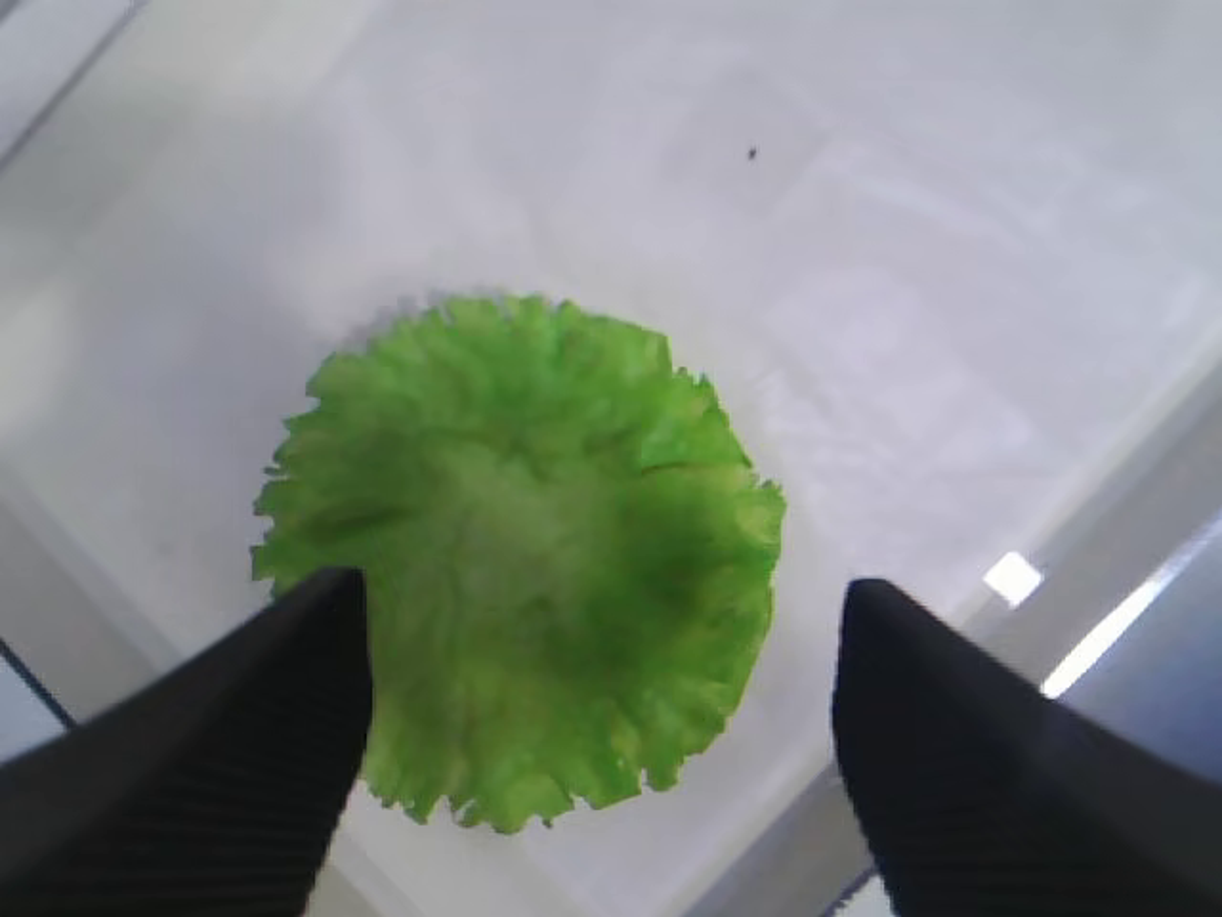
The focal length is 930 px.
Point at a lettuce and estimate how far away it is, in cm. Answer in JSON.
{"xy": [558, 520], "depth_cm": 20.1}
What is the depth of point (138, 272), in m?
0.24
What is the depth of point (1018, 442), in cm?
21.3
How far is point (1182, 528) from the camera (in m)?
0.21
